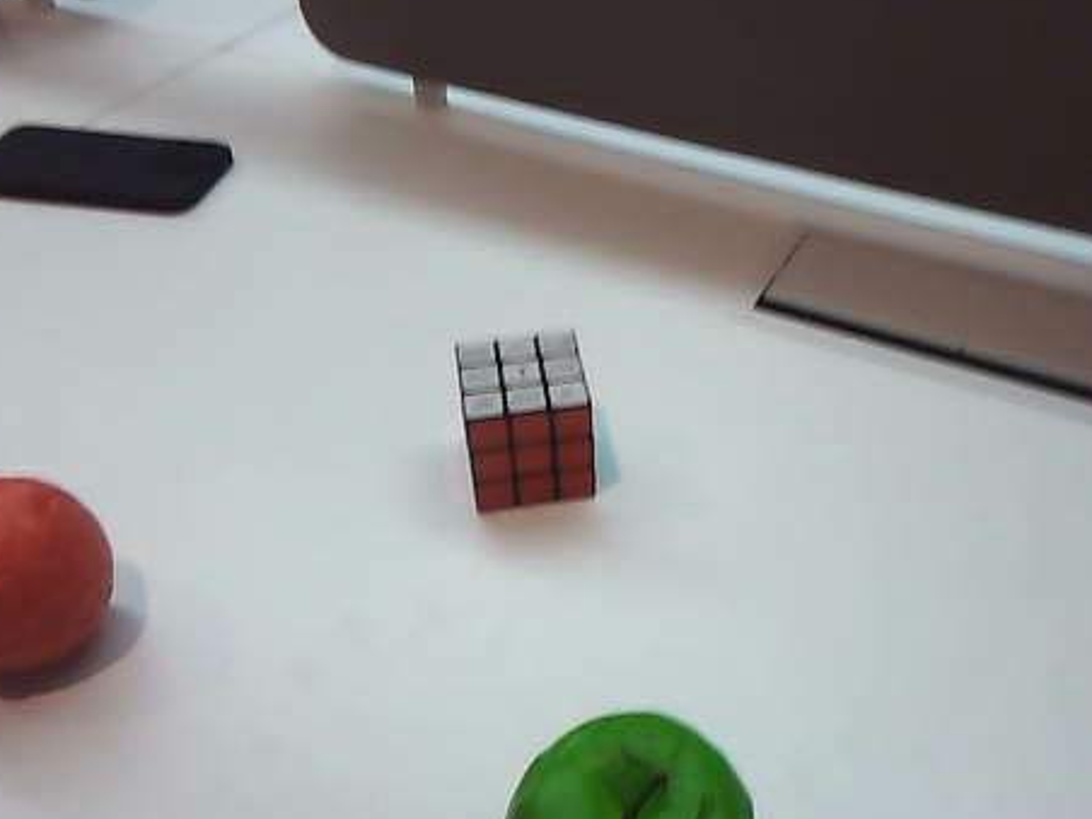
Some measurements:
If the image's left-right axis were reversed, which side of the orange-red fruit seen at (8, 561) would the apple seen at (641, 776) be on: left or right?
left
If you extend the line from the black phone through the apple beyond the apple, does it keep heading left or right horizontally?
right
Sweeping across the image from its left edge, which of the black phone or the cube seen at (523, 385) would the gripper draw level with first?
the black phone
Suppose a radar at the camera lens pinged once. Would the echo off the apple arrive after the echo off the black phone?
no
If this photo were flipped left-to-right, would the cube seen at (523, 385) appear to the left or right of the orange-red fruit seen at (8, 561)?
left
